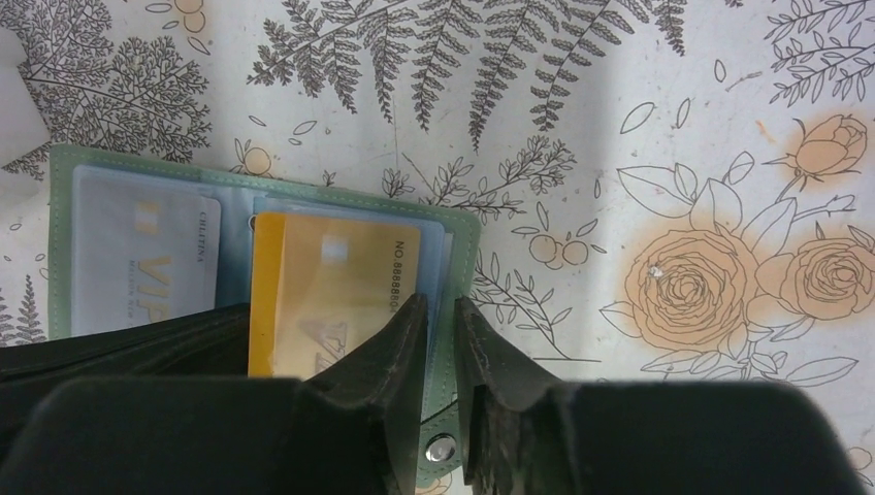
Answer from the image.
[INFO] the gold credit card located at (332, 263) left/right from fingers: left: 1.4 inches
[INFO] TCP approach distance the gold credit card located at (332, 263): 0.3 inches
